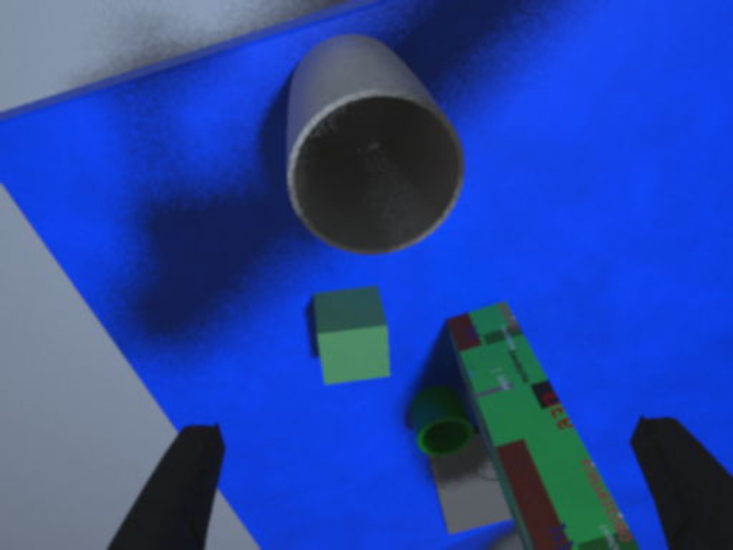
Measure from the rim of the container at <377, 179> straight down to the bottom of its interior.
4.4 in
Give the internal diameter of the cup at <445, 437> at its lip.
1.6 in
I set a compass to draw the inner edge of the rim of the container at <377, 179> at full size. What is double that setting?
2.9 in
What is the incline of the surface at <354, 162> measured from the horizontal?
87°
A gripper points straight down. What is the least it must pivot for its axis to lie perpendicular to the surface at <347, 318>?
90°
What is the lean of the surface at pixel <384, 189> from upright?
1°
